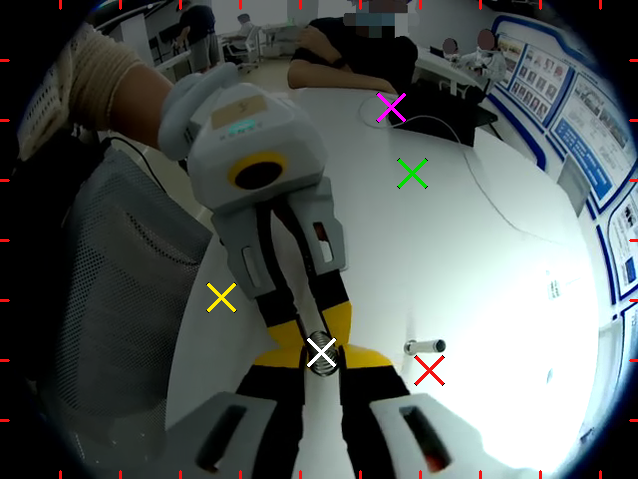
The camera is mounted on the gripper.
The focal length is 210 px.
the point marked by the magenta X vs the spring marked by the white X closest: The spring marked by the white X.
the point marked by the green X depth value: 0.304 metres.
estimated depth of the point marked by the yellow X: 0.203 metres.
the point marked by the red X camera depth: 0.176 metres.
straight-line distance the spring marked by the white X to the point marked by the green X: 0.301 metres.
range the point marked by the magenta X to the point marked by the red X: 0.460 metres.
